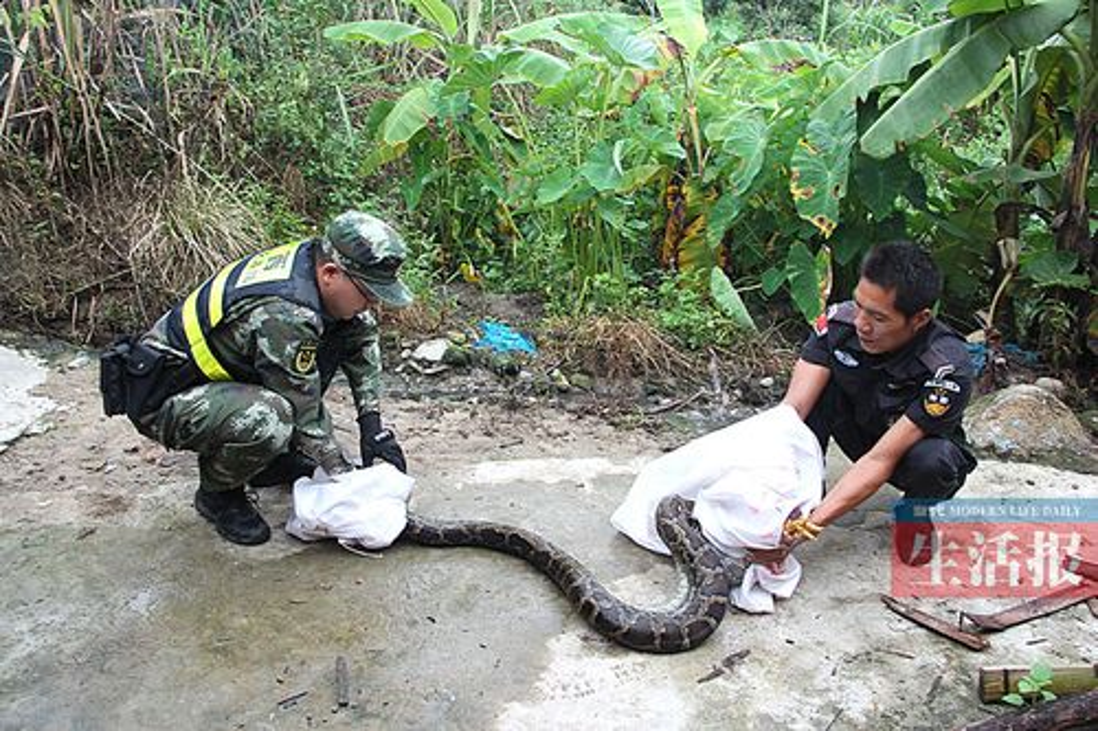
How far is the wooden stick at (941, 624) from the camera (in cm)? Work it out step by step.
Endpoints: (881, 601), (988, 647)
Real size ≈ 40.5 cm
Size in pixels = √((988 − 881)² + (647 − 601)²) = 116 px
Focal length ≈ 990 px
Depth = focal length × real size ÷ size in pixels = 990 × 40.5 ÷ 116 = 345.6 cm
